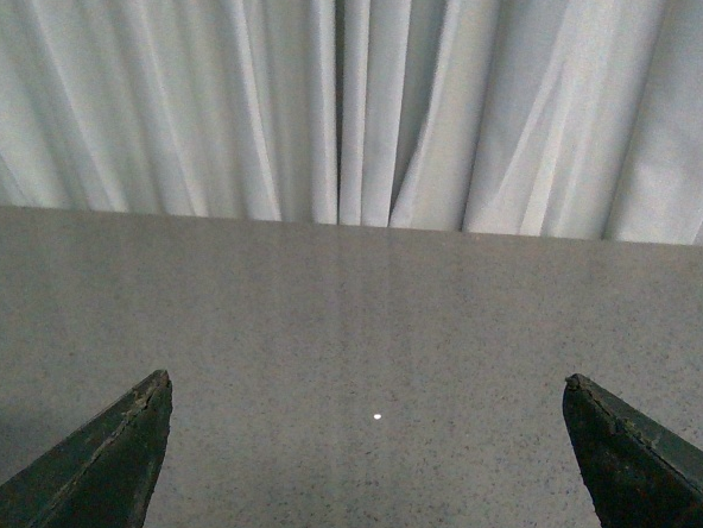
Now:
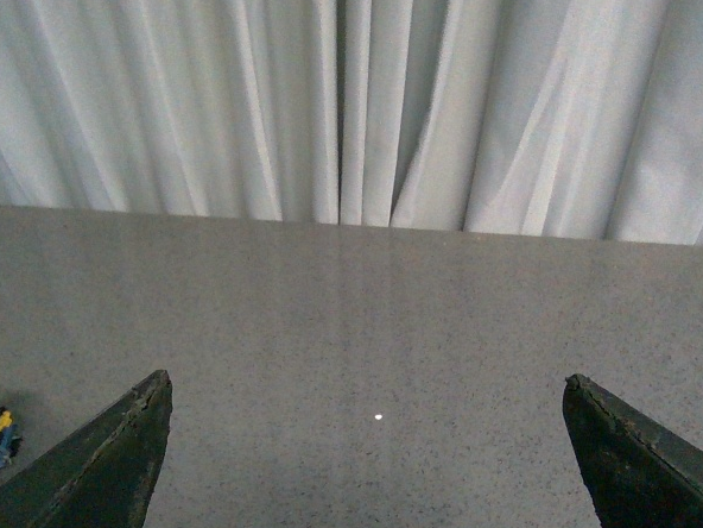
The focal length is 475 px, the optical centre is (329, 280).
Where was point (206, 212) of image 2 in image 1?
[204, 212]
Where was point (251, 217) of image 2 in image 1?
[249, 217]
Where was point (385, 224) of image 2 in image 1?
[384, 224]
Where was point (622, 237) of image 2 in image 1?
[620, 236]
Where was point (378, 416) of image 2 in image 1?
[377, 416]
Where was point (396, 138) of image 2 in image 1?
[394, 138]
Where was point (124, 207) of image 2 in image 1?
[123, 208]
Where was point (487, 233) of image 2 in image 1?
[486, 233]
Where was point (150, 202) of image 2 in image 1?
[149, 203]
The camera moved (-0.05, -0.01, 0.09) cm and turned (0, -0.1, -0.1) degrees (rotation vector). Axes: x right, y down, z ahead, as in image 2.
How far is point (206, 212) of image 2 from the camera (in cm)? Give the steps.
Match in image 1: (204, 212)
Lens distortion: small
Without the rotation = (204, 212) rotated by (0, 0.1, 0.1) degrees = (205, 212)
Parallax in x = 205 - 206 = -1 px, too small to triangulate
Depth: about 73.6 cm
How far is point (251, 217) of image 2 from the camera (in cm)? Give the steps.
Match in image 1: (249, 217)
Lens distortion: small
Without the rotation = (249, 217) rotated by (0, 0.1, 0.1) degrees = (250, 217)
Parallax in x = 250 - 251 = -1 px, too small to triangulate
Depth: about 71.8 cm
